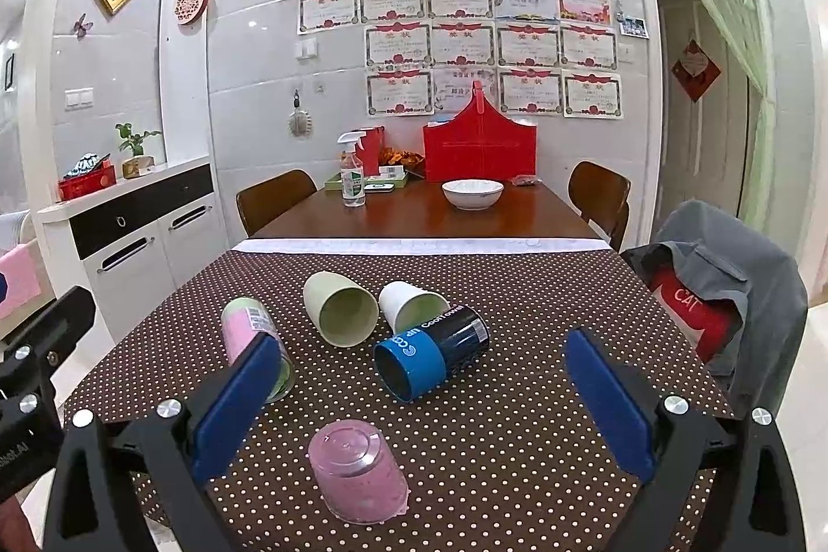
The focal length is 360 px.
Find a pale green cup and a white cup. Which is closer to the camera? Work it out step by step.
Pale green cup: at (341, 309), depth ≈ 44.6 cm
White cup: at (406, 304), depth ≈ 40.3 cm
Depths: 40.3 < 44.6
Answer: white cup
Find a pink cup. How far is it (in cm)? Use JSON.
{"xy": [357, 473], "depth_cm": 19.4}
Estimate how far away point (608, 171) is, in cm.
105.6
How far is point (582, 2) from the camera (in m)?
1.190
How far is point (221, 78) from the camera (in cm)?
143.4
